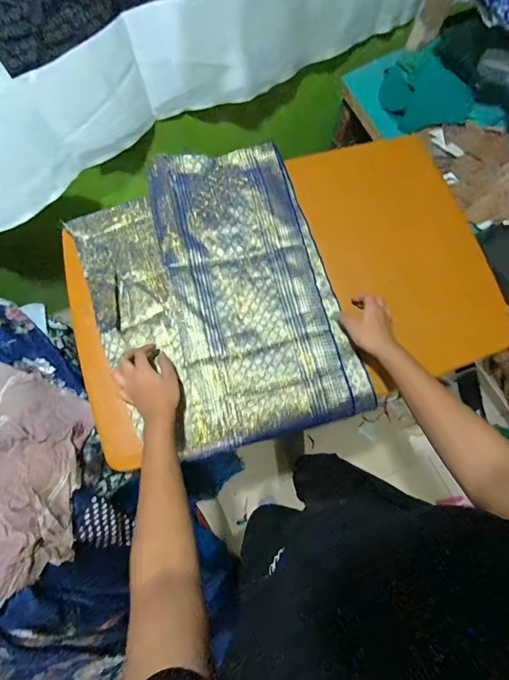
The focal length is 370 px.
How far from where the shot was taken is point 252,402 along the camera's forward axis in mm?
594

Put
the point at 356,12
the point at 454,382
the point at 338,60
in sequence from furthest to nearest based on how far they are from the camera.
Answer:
the point at 454,382
the point at 338,60
the point at 356,12

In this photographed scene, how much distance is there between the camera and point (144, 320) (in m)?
0.641

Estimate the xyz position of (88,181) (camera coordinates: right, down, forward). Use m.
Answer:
(-0.428, -0.408, 0.950)

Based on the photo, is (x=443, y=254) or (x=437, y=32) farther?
(x=437, y=32)

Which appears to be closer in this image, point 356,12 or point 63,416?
point 63,416

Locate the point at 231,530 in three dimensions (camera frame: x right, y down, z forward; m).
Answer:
(-0.077, 0.636, 1.229)

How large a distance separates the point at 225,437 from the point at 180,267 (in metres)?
0.297

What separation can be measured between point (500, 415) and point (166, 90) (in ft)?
4.638

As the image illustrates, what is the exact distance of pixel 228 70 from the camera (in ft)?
2.645

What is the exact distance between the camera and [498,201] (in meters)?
0.829

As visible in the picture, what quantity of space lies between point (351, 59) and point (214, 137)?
1.345 ft

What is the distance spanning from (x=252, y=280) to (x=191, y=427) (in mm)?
272

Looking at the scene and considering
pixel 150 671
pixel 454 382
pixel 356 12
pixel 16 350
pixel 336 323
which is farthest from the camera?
pixel 454 382

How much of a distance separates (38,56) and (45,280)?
0.712 meters

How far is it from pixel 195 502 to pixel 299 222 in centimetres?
97.1

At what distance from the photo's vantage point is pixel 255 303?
64.3 cm

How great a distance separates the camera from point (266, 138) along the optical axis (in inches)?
44.16

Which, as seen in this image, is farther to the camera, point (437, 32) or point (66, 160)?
point (437, 32)

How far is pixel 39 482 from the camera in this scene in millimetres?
626

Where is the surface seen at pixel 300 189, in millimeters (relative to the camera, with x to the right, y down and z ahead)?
(91, -294, 719)

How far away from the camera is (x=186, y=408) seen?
586 millimetres

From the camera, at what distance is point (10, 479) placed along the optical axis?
0.597 meters
